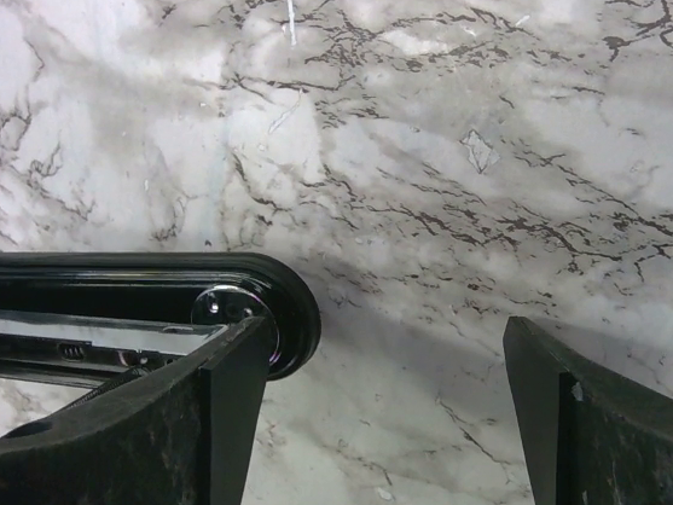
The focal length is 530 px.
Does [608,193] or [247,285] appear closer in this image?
[608,193]

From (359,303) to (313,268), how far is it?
0.069 feet

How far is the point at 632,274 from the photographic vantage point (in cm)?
12.6

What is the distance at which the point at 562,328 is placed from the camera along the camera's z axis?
0.138 metres

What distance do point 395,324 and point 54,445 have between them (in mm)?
116

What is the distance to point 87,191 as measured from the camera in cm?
25.0

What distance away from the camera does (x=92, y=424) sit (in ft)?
0.262

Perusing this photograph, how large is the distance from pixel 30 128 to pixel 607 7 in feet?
0.831

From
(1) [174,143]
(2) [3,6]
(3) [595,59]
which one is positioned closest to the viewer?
(3) [595,59]

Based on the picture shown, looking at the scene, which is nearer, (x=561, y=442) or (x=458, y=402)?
(x=561, y=442)

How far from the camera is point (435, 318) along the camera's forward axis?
16.1cm

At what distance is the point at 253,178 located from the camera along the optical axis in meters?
0.193

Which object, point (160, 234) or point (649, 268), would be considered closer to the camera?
point (649, 268)

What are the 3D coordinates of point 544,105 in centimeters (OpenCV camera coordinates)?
(5.4, -3.8, 13.1)

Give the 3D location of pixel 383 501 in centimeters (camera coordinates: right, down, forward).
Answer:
(1.7, 9.0, 18.6)

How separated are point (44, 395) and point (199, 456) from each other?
24.7 cm

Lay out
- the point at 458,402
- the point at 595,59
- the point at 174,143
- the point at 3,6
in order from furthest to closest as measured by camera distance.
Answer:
the point at 3,6 > the point at 174,143 > the point at 458,402 > the point at 595,59

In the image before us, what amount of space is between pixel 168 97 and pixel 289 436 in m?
0.138

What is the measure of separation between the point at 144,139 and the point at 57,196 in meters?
0.071

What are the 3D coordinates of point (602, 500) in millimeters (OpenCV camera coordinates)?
(40, 37, 72)

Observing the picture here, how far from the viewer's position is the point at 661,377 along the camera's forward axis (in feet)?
0.411

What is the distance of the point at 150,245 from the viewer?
23.3 cm

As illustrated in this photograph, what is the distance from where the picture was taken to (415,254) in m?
0.161
